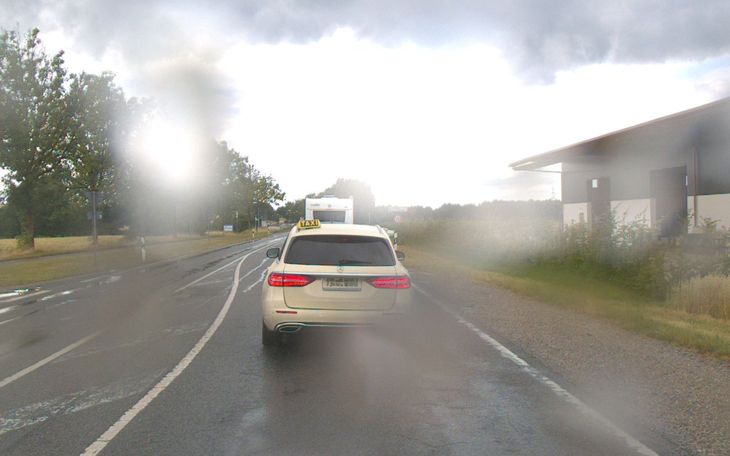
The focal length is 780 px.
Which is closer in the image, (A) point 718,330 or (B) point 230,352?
(B) point 230,352

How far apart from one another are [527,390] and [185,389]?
10.3 ft

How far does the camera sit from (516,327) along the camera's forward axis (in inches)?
473

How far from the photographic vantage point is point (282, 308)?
860cm

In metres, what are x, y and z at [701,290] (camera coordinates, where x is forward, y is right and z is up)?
(16.26, 6.87, -1.20)

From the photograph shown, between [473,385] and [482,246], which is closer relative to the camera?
[473,385]

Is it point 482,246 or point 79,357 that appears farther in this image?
point 482,246

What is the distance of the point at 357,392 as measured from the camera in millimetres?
8551

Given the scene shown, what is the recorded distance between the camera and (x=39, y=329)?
1139cm

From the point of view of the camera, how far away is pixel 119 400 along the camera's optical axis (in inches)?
263

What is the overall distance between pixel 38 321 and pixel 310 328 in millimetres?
6079

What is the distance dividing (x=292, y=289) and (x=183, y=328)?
3.26 meters

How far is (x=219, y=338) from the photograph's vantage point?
10112mm

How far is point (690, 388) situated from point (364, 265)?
11.5 feet

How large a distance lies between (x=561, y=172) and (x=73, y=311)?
70937mm

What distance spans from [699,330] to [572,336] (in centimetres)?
183

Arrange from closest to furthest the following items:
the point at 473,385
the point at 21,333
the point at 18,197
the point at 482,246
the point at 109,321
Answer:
the point at 473,385 → the point at 21,333 → the point at 109,321 → the point at 482,246 → the point at 18,197

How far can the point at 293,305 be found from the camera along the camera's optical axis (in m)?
8.65

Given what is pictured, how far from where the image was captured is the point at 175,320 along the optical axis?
12.2 meters

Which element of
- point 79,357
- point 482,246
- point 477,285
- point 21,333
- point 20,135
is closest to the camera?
point 79,357

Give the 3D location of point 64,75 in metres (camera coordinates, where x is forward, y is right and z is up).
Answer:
(44.49, -17.32, 8.36)

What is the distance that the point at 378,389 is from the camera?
851 cm

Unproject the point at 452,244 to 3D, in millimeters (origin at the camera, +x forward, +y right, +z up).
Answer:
(48128, 5325, -950)
